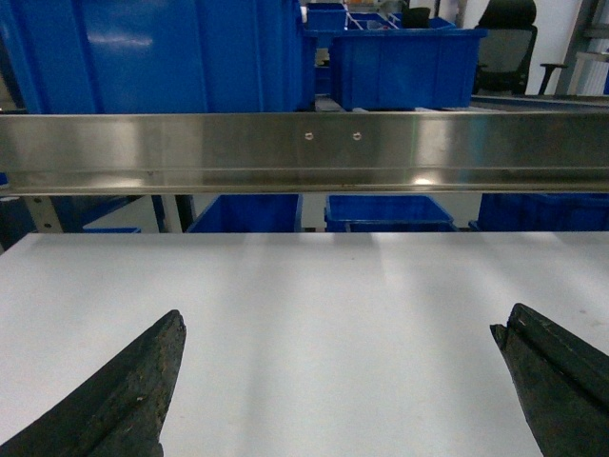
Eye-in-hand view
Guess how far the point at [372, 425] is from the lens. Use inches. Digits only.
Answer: 12.1
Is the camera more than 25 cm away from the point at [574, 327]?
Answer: yes
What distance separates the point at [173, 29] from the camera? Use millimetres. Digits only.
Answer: 425
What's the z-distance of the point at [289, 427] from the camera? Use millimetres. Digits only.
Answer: 306
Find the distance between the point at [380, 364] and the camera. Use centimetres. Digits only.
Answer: 36.0
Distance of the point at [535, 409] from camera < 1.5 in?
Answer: no
